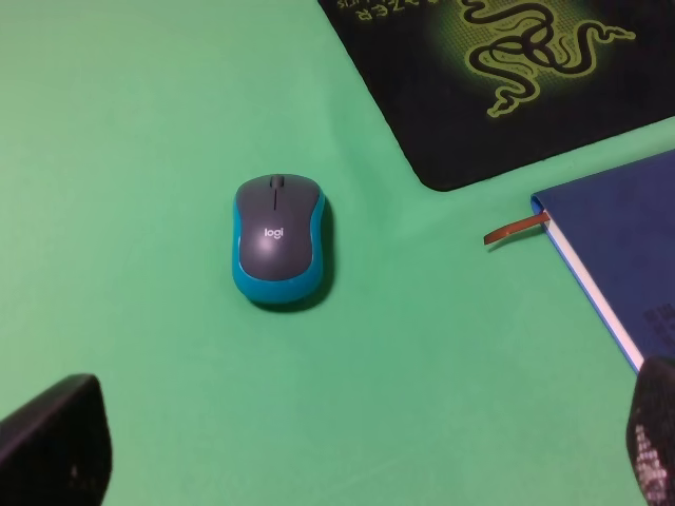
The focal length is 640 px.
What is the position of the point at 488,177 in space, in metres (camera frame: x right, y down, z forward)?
(0.105, -0.050, 0.447)

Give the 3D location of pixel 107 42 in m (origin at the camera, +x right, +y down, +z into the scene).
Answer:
(-0.187, -0.168, 0.525)

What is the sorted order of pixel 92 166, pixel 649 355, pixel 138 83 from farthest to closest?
1. pixel 138 83
2. pixel 92 166
3. pixel 649 355

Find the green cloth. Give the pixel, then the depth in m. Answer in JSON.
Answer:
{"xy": [128, 127], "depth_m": 0.475}

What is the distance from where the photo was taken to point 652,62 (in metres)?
0.504

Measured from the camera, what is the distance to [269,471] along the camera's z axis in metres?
0.342

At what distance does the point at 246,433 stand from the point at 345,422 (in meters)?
0.055

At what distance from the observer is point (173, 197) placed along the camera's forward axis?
44.0 cm

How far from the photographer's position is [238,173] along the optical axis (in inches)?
17.75

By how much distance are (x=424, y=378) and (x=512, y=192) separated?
0.151m

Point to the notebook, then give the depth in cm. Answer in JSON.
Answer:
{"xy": [622, 254], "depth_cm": 39.7}

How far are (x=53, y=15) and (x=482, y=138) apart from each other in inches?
14.65

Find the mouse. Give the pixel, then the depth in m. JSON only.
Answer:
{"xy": [280, 238], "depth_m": 0.376}

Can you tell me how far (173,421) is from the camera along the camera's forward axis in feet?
1.170

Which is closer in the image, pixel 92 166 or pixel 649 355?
pixel 649 355

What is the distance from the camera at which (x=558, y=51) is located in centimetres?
51.1

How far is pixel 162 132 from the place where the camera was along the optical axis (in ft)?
1.550

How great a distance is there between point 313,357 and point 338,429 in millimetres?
44

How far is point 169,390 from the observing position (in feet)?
1.201
